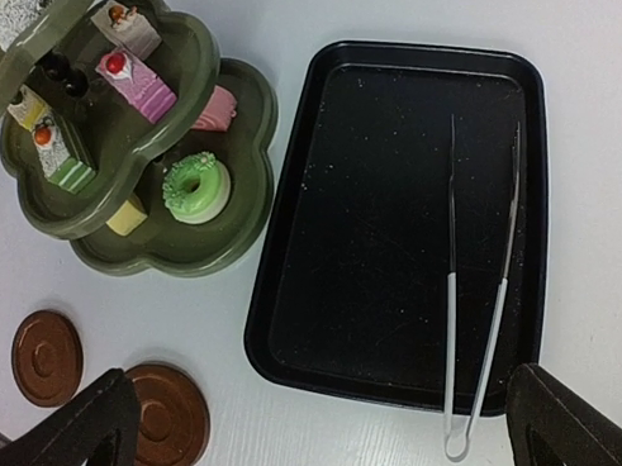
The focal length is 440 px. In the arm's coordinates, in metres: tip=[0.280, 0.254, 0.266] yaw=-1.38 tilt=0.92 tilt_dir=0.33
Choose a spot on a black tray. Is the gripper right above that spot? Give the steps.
Black tray: at (347, 322)
Where the gripper would land: (385, 379)
Gap right in the picture ≈ -0.030 m
Gap up in the picture ≈ 0.051 m
Picture right, in the arm's axes = (cos(yaw), sin(yaw)) = (cos(-1.38), sin(-1.38)) = (0.190, -0.982)
Picture up, in the arm's axes = (-sin(yaw), cos(yaw)) = (0.982, 0.190)
Move = gap right × picture right + gap up × picture up = -0.030 × (0.190, -0.982) + 0.051 × (0.982, 0.190) = (0.044, 0.039) m
Goal = tip + move = (0.280, 0.254) + (0.044, 0.039) = (0.324, 0.293) m
Length of the move = √(0.044² + 0.039²) = 0.059 m
Lined up (within 0.02 m)? 0.059 ≥ 0.02, so no
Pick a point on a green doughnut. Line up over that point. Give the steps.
Green doughnut: at (198, 180)
Where the gripper would land: (385, 379)
Gap right in the picture ≈ -0.169 m
Gap up in the picture ≈ 0.186 m
Picture right, in the arm's axes = (cos(yaw), sin(yaw)) = (cos(-1.38), sin(-1.38)) = (0.190, -0.982)
Picture up, in the arm's axes = (-sin(yaw), cos(yaw)) = (0.982, 0.190)
Move = gap right × picture right + gap up × picture up = -0.169 × (0.190, -0.982) + 0.186 × (0.982, 0.190) = (0.151, 0.201) m
Goal = tip + move = (0.280, 0.254) + (0.151, 0.201) = (0.431, 0.455) m
Length of the move = √(0.151² + 0.201²) = 0.251 m
Lined up to begin with (within 0.02 m)? 0.251 ≥ 0.02, so no
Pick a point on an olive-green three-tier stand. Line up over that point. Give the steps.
Olive-green three-tier stand: at (133, 151)
Where the gripper would land: (385, 379)
Gap right in the picture ≈ -0.156 m
Gap up in the picture ≈ 0.150 m
Picture right, in the arm's axes = (cos(yaw), sin(yaw)) = (cos(-1.38), sin(-1.38)) = (0.190, -0.982)
Picture up, in the arm's axes = (-sin(yaw), cos(yaw)) = (0.982, 0.190)
Move = gap right × picture right + gap up × picture up = -0.156 × (0.190, -0.982) + 0.150 × (0.982, 0.190) = (0.118, 0.182) m
Goal = tip + move = (0.280, 0.254) + (0.118, 0.182) = (0.398, 0.436) m
Length of the move = √(0.118² + 0.182²) = 0.217 m
Lined up to begin with (within 0.02 m)? 0.217 ≥ 0.02, so no
